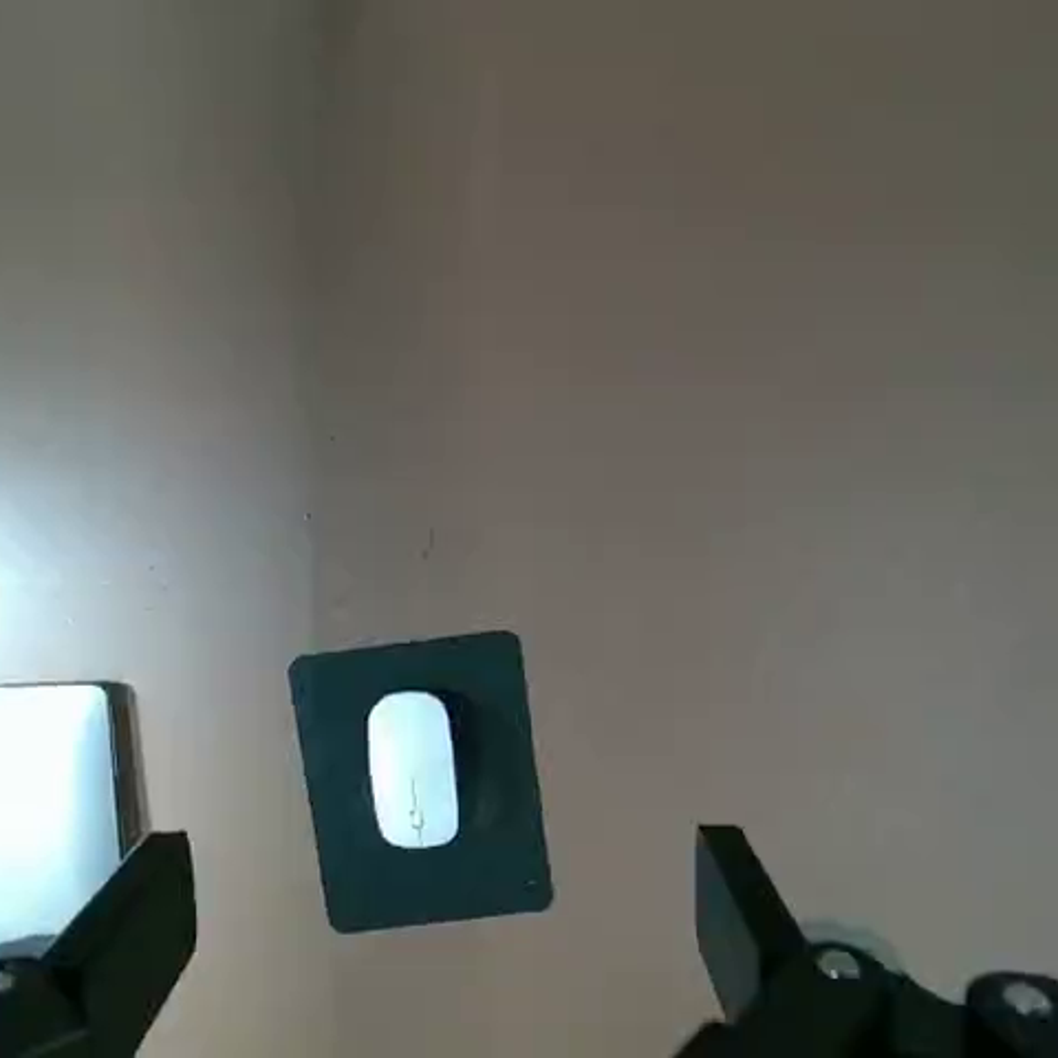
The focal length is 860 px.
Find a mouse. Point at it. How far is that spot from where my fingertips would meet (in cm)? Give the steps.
Where the fingertips would meet: pixel (452, 831), depth: about 15.6 cm
Mouse: pixel (413, 768), depth: about 58.8 cm
Ahead = object depth - fingertip depth = 58.8 - 15.6 = 43.2 cm
Right of the fingertips: about -5.0 cm
Down from the fingertips: about 10.8 cm
Distance = sqrt(ahead^2 + right^2 + down^2) = sqrt(43.2^2 + (-5.0)^2 + 10.8^2) = 44.8 cm
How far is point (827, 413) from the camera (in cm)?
58.1
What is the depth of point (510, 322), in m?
0.579
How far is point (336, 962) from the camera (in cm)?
62.6
